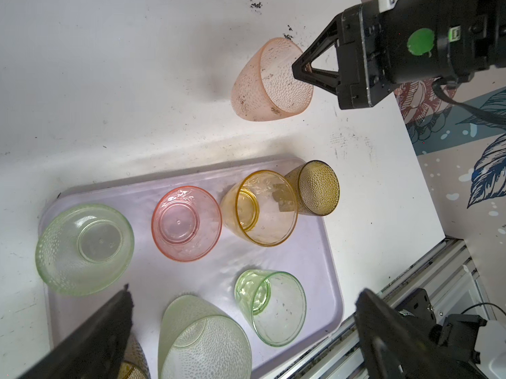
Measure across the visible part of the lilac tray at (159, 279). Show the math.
Actual size ≈ 38.9 cm
Opposite edges: (48, 304), (331, 257)
Size in pixels = √((331 − 48)² + (304 − 257)²) = 287 px
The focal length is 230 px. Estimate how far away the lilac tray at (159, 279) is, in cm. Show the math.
Depth = focal length × actual size / size in pixels = 230 × 38.9 / 287 = 31.2 cm
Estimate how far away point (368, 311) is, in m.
0.086
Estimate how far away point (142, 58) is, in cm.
33.7
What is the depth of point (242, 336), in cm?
21.0
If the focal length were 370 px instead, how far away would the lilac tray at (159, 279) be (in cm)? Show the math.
Depth = focal length × actual size / size in pixels = 370 × 38.9 / 287 = 50.1 cm
